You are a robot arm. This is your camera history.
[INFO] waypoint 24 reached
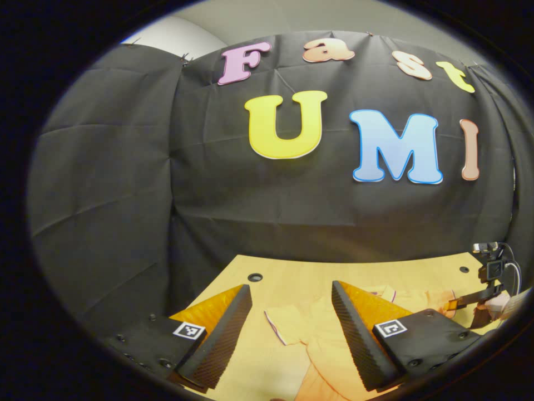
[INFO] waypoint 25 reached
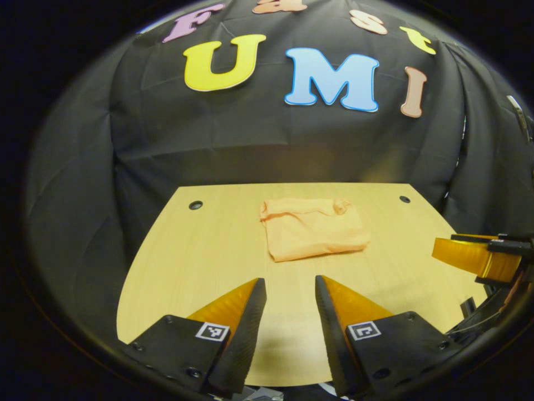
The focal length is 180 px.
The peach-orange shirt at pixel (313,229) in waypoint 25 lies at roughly 0.452 metres from the camera.
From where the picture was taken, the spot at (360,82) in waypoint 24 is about 0.572 metres away.
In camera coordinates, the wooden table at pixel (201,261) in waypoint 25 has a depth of 0.446 metres.
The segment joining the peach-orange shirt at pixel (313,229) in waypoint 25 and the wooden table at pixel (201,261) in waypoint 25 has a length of 0.324 metres.
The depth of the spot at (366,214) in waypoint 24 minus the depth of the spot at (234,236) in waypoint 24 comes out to -0.213 metres.
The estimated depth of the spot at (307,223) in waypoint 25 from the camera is 0.472 metres.
